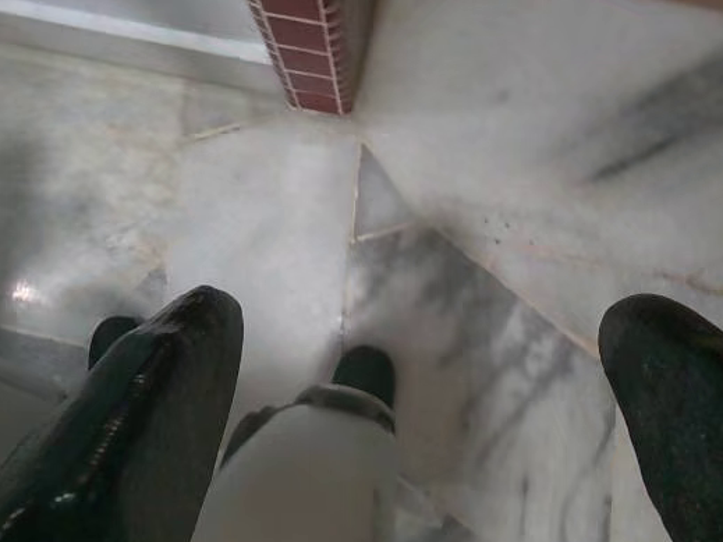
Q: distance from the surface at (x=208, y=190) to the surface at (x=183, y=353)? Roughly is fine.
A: 61 cm
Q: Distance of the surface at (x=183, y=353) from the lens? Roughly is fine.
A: 7 cm
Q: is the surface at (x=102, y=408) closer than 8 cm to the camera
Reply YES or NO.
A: YES
